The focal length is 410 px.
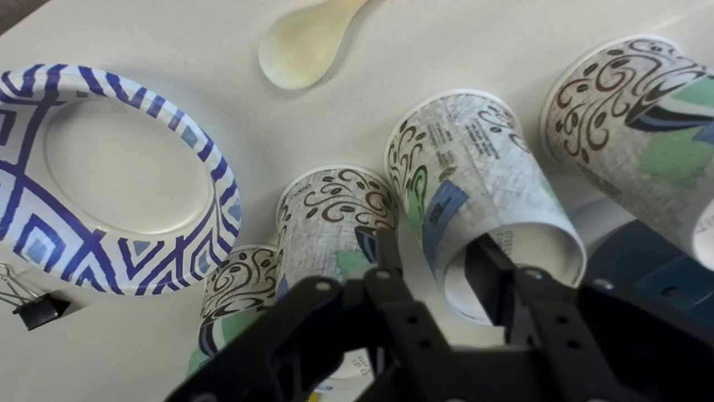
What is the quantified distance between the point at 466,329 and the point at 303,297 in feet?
0.956

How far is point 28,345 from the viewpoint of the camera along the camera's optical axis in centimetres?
35.0

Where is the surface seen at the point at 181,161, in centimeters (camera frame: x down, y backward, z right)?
(-2.6, -25.6, -11.2)

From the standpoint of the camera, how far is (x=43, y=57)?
0.220 m

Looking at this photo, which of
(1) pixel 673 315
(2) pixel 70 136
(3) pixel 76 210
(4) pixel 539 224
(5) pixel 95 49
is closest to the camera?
(1) pixel 673 315

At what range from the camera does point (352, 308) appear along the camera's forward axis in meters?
0.119

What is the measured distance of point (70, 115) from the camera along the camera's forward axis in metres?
0.236

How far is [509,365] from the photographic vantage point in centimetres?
9.1

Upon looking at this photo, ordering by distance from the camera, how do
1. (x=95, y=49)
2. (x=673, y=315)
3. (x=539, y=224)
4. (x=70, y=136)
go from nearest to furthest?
(x=673, y=315), (x=539, y=224), (x=95, y=49), (x=70, y=136)

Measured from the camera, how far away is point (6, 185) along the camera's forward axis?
23.9 centimetres

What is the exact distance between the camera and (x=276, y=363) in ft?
0.300

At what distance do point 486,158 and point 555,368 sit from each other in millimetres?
122

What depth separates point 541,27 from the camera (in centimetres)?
22.3

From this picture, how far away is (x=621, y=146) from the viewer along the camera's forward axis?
0.194 meters

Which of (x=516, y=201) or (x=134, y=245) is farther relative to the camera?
(x=134, y=245)

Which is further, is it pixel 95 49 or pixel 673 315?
pixel 95 49

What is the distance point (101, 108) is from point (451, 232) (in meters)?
0.208

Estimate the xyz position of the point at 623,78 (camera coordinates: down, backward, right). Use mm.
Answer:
(-63, -207, 133)

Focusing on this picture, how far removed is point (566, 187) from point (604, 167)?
8.3 centimetres

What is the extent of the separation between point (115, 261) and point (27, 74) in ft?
0.432

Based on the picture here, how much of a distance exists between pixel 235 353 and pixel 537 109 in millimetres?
228

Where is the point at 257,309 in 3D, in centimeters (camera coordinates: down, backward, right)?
(6.8, -26.4, -6.6)

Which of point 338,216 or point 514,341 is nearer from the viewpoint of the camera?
point 514,341
